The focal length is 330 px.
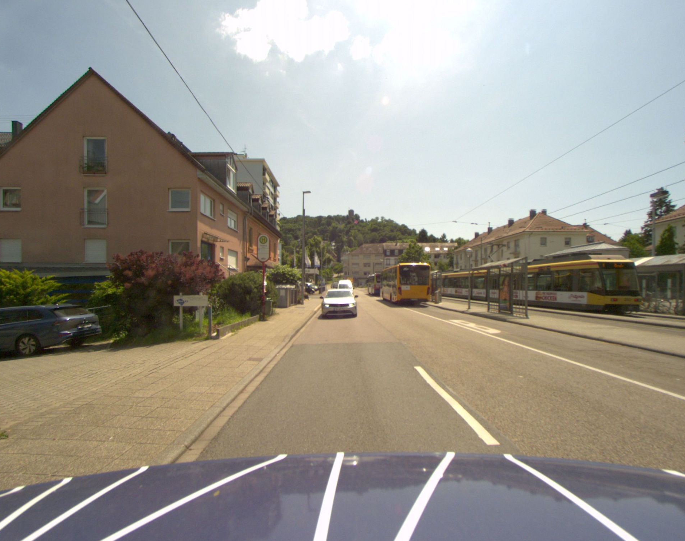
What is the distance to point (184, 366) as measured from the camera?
6.47m

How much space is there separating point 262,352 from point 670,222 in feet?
165

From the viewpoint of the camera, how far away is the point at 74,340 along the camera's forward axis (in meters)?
9.40

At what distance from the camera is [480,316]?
16.4 m

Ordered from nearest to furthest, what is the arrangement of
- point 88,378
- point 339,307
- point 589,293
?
point 88,378
point 339,307
point 589,293

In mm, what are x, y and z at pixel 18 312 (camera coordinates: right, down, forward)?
(-11038, 1458, 10968)

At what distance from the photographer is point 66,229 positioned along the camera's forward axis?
1747 centimetres

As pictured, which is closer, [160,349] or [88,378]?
[88,378]

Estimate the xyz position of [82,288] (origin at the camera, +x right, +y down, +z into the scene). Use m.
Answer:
(-13.96, 1.02, 17.35)

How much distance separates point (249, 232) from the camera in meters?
27.0

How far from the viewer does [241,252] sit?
2473 centimetres

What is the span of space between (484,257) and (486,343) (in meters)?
65.8

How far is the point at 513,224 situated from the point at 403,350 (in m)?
64.2

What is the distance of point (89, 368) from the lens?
704cm

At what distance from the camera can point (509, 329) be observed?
11232 millimetres

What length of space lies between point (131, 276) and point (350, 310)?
376 inches

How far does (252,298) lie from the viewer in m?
13.2

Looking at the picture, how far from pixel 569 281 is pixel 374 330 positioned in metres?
16.0

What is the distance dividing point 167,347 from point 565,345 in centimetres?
1059

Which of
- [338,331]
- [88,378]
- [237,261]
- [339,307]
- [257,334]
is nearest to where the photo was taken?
[88,378]

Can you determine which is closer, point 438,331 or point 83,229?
point 438,331

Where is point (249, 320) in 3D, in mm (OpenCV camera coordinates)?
(-3556, 1910, 12256)

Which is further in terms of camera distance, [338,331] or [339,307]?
[339,307]
